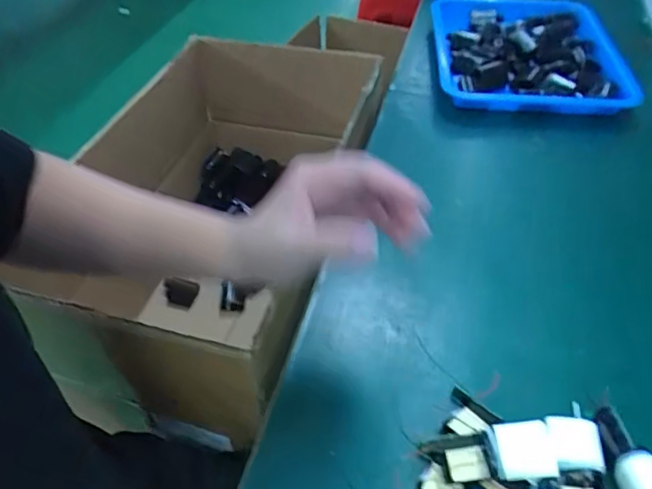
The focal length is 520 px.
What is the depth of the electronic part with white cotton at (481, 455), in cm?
36.9
